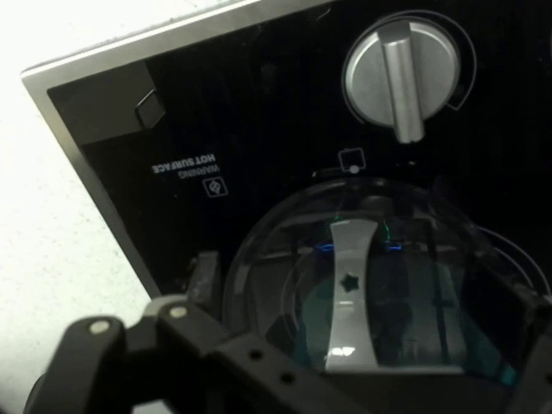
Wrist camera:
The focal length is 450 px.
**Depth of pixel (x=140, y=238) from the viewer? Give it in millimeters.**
About 252 mm

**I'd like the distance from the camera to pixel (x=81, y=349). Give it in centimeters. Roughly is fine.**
About 10 cm

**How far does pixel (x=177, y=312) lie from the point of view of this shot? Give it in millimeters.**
About 113 mm

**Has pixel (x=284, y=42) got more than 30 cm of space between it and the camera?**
Nope

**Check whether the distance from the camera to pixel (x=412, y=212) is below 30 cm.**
Yep

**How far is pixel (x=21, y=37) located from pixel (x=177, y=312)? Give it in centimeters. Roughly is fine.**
About 16 cm

